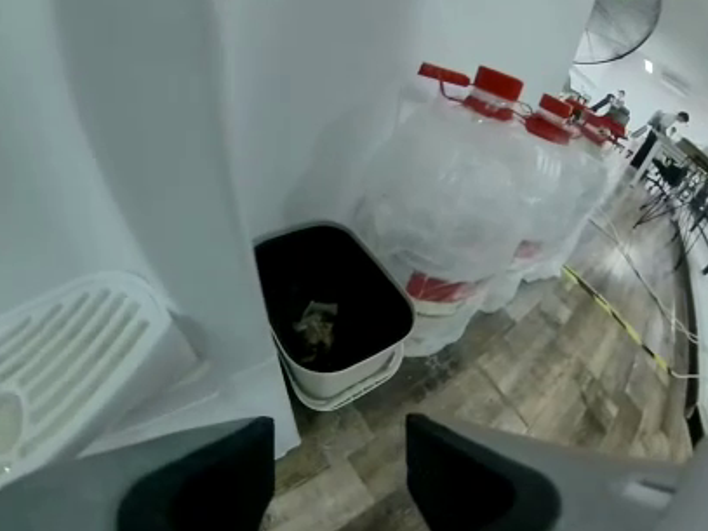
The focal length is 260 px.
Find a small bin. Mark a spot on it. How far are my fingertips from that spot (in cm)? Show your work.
Where the fingertips would meet: at (364, 412), depth ≈ 11.0 cm
Small bin: at (340, 317), depth ≈ 41.8 cm
Ahead = object depth - fingertip depth = 41.8 - 11.0 = 30.8 cm
Right of the fingertips ≈ -1.9 cm
Down from the fingertips ≈ -1.1 cm
Total distance = √(ahead² + right² + down²) = √(30.8² + (-1.9)² + (-1.1)²) = 30.9 cm
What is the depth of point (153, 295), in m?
0.067
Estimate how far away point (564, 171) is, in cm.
39.3
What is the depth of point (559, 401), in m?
0.520
